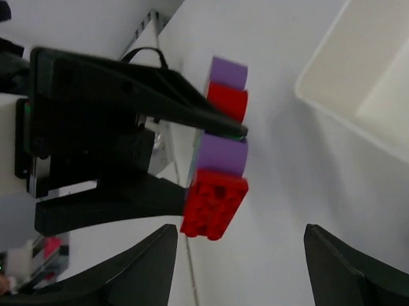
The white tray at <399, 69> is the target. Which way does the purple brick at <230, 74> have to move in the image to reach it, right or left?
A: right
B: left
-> A
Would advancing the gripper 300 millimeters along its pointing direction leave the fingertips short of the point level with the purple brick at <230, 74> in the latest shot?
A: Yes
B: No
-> B
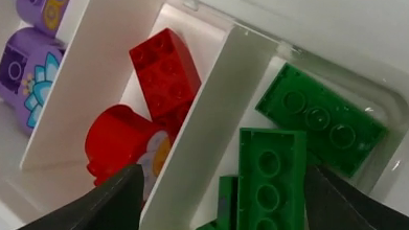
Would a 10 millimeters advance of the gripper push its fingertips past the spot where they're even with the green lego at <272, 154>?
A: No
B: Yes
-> A
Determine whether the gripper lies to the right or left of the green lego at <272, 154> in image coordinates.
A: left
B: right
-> A
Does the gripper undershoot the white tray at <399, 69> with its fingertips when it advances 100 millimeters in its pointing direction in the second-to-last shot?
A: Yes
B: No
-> A
